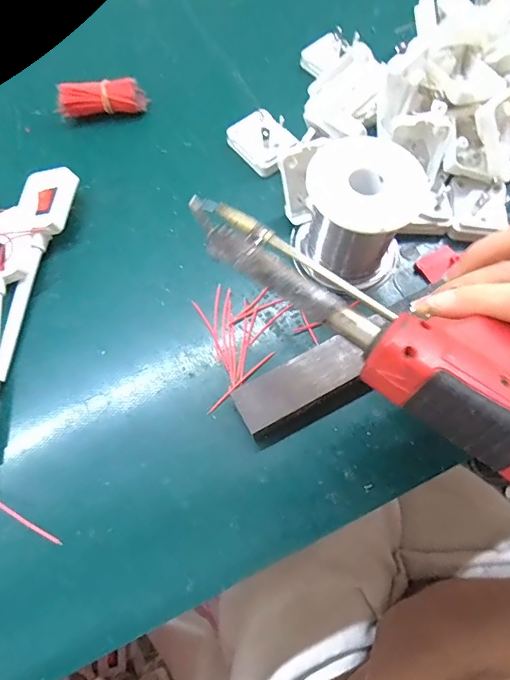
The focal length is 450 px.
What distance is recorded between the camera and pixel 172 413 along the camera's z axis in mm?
267

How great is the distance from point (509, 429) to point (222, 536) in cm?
15.4

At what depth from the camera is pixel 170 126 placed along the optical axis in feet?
1.178

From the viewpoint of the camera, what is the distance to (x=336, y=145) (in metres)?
0.261

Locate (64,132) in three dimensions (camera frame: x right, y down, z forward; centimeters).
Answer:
(-15.2, -16.5, 35.6)

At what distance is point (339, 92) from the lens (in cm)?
32.5

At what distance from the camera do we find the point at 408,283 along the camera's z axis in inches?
11.83

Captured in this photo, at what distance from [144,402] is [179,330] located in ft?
0.165

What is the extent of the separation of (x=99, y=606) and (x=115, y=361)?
135 mm

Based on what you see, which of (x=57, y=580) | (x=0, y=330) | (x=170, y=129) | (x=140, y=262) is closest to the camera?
(x=57, y=580)

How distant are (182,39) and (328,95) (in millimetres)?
163

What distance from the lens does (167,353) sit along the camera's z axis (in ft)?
0.928

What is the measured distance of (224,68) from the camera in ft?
1.259

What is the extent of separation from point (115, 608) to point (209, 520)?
0.064 meters

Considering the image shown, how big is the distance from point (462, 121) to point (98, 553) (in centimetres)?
35.2

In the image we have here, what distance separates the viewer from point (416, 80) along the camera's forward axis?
294 mm

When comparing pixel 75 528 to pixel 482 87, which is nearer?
pixel 75 528

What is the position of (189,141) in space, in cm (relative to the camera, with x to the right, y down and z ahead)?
(-5.2, -15.6, 35.2)

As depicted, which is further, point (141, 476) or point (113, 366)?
point (113, 366)

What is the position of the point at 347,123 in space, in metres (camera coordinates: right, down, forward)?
(0.064, -0.151, 0.312)

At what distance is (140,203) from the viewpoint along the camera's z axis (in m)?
0.328

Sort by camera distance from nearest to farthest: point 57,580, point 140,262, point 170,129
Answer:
1. point 57,580
2. point 140,262
3. point 170,129

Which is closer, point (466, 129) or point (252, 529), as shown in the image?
point (252, 529)
